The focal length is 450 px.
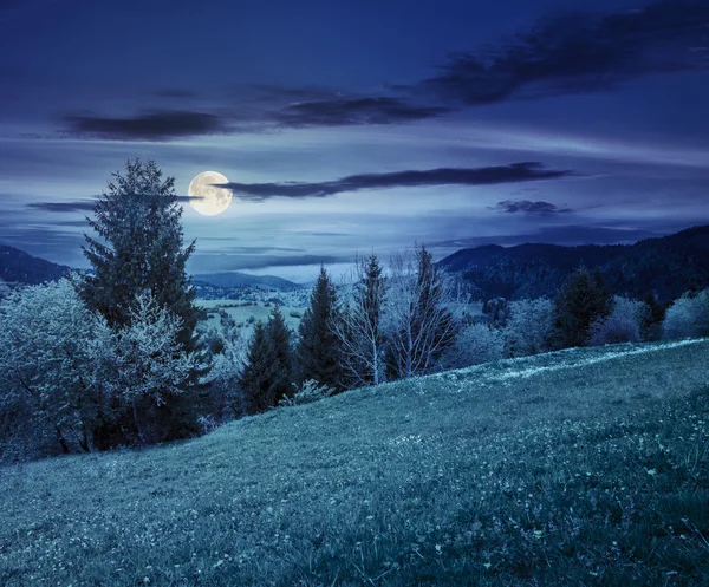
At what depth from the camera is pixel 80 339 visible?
33.1m

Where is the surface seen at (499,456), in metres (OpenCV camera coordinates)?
(3.31, 3.73, 10.27)

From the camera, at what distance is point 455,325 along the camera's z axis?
55.6m

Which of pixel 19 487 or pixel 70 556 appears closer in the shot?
pixel 70 556

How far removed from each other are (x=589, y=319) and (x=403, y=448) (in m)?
69.1

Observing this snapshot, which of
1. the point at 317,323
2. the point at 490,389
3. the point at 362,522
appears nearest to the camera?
the point at 362,522

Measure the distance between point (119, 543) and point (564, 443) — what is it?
9.64 m

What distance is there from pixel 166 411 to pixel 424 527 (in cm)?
3508

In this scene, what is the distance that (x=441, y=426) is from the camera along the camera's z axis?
1848 cm

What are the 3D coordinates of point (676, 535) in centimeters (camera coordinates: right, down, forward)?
(329, 247, 459)

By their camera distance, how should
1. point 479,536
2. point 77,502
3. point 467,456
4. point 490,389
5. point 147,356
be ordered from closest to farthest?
point 479,536, point 467,456, point 77,502, point 490,389, point 147,356

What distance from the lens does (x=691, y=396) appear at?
1357 cm

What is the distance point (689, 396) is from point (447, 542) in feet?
40.4

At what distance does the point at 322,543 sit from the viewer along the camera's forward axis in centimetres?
651

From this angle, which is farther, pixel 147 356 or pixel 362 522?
pixel 147 356

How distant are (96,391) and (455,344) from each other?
40.9 metres

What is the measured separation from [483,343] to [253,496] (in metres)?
64.0

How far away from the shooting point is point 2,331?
1369 inches

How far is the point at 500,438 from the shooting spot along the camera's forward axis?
42.6 feet

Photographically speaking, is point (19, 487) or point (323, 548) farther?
point (19, 487)

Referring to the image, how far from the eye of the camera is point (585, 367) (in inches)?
1118

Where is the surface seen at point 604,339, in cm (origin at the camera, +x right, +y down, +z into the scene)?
(3873, 714, 6962)

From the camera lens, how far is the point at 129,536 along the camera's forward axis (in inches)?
367
